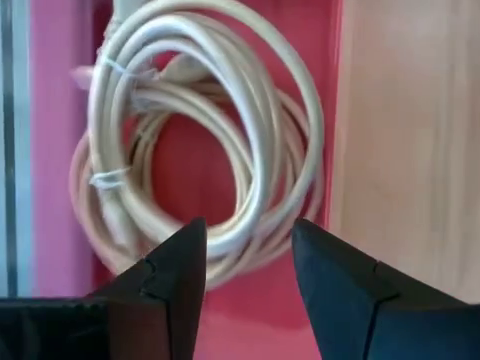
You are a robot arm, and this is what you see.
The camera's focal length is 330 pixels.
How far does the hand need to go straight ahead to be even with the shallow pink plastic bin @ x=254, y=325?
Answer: 7.7 cm
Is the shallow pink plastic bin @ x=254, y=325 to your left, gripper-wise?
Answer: no
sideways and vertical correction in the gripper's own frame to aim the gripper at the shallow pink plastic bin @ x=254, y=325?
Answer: 1.0 cm to the right, then 11.1 cm down
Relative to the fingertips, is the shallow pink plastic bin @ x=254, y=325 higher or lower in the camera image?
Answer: lower
